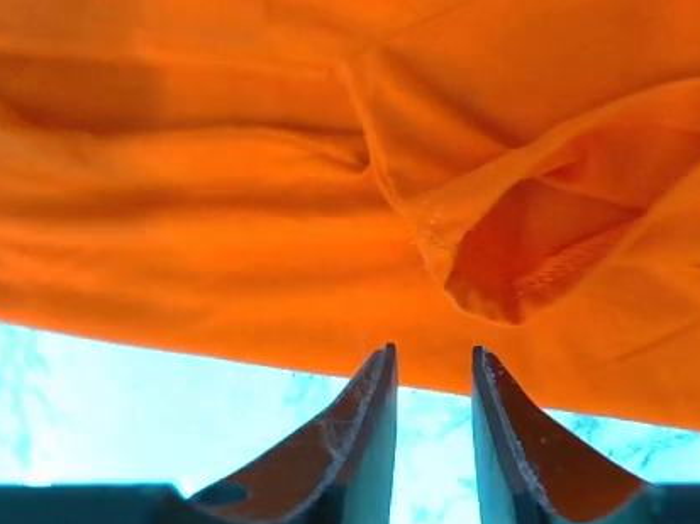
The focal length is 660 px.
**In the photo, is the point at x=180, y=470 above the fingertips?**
No.

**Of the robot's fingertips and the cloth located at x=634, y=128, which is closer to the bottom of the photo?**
The robot's fingertips are closer to the bottom edge than the cloth located at x=634, y=128.

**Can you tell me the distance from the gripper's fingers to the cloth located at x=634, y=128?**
Around 10.8 cm, I'd say.

